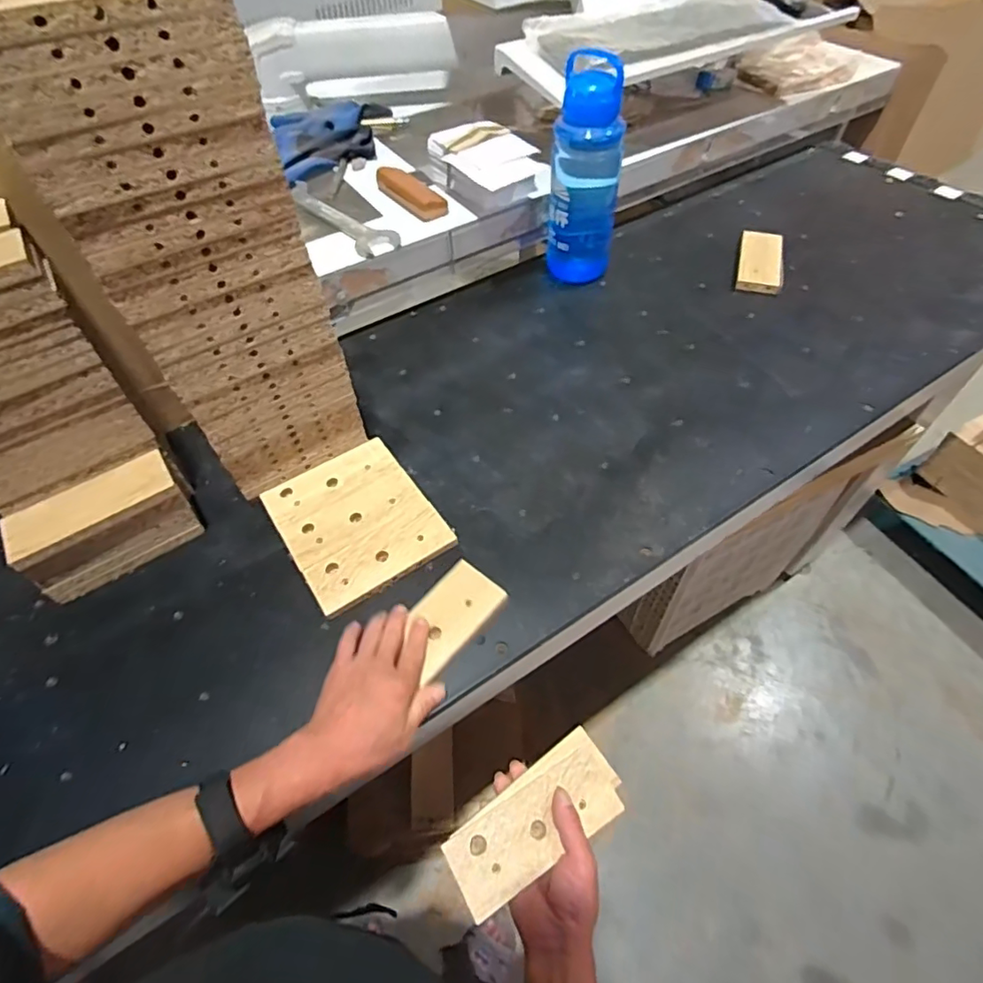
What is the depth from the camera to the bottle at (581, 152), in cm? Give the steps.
Edge pixels: (598, 48), (575, 285)
Actual size across the view ≈ 36.8 cm
Size in the image = sqrt((598 - 575)^2 + (285 - 48)^2) = 238 px
Focal length ≈ 550 px
Distance from the camera = focal length * actual size / size in the image = 550 * 36.8 / 238 = 85.0 cm
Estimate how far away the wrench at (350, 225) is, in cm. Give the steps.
Edge pixels: (291, 192), (397, 248)
Actual size across the view ≈ 19.3 cm
Size in the image = sqrt((397 - 291)^2 + (248 - 192)^2) = 120 px
Distance from the camera = focal length * actual size / size in the image = 550 * 19.3 / 120 = 88.5 cm
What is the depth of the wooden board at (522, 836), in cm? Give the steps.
Edge pixels: (457, 885), (610, 764)
Actual size across the view ≈ 18.0 cm
Size in the image = sqrt((610 - 457)^2 + (885 - 764)^2) = 195 px
Distance from the camera = focal length * actual size / size in the image = 550 * 18.0 / 195 = 50.8 cm
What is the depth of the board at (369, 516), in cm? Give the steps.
Edge pixels: (293, 562), (420, 490)
Actual size across the view ≈ 17.6 cm
Size in the image = sqrt((420 - 293)^2 + (562 - 490)^2) = 146 px
Distance from the camera = focal length * actual size / size in the image = 550 * 17.6 / 146 = 66.3 cm
